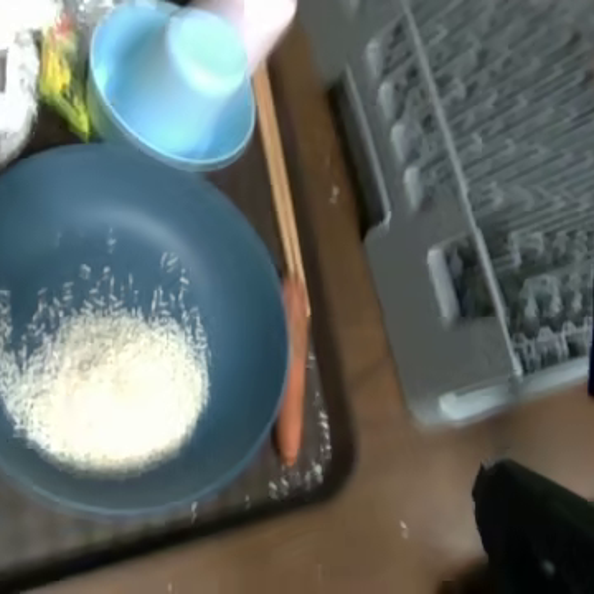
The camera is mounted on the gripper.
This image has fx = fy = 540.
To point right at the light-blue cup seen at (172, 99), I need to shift 3.0cm to the left and 3.8cm up.
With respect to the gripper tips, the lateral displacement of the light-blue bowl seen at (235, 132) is 0.9cm to the right.
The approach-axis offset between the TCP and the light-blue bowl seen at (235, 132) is 31.0cm.
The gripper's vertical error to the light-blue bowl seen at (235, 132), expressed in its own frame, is 1.2cm up.
